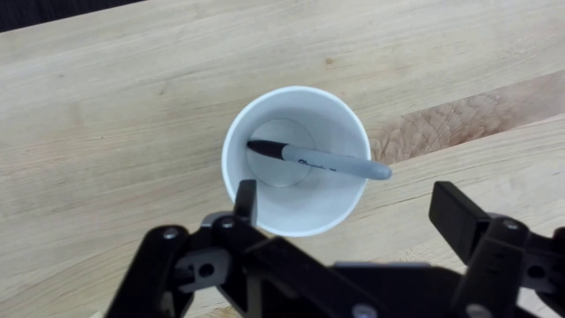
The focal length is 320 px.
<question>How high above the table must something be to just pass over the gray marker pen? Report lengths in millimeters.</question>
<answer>126 millimeters</answer>
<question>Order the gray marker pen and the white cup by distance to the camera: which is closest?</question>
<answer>the gray marker pen</answer>
